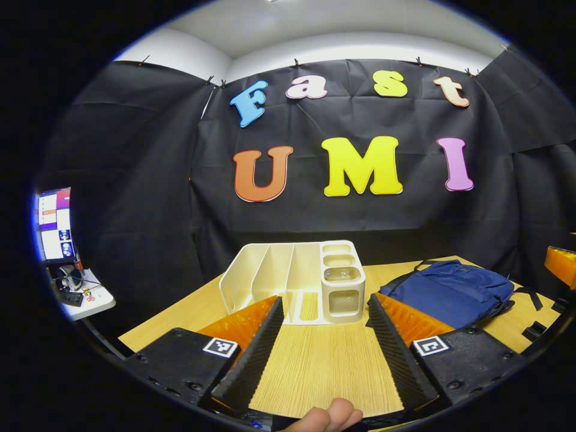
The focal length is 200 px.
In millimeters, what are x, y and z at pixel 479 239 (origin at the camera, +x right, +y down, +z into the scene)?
(838, 118, 514)

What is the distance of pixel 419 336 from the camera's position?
6.3cm

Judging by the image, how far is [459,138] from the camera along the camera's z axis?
0.547 metres

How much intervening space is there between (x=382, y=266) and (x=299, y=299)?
40.7 centimetres

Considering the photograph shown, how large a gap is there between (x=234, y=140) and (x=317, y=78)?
0.615 metres

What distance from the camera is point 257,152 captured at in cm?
90.7

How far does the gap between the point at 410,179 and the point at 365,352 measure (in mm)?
762

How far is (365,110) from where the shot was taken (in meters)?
0.734

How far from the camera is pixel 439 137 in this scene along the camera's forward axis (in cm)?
60.4

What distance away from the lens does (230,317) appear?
10.5 cm

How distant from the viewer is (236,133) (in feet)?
3.124

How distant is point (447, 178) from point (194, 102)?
5.129 ft

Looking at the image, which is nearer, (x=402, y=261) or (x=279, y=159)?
(x=402, y=261)

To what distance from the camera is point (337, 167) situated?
2.578 feet

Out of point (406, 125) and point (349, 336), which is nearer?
point (349, 336)

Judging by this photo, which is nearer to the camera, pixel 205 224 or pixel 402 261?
pixel 402 261

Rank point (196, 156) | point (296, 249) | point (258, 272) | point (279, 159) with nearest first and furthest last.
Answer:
1. point (258, 272)
2. point (296, 249)
3. point (279, 159)
4. point (196, 156)

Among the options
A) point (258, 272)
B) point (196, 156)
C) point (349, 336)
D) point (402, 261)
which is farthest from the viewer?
point (196, 156)

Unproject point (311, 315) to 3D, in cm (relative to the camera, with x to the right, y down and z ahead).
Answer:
(5.0, 29.8, 43.5)

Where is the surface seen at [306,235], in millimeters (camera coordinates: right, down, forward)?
(79, 98, 830)

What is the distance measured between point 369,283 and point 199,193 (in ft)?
3.169

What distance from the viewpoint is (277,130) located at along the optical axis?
2.895ft

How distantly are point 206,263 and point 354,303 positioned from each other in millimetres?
874
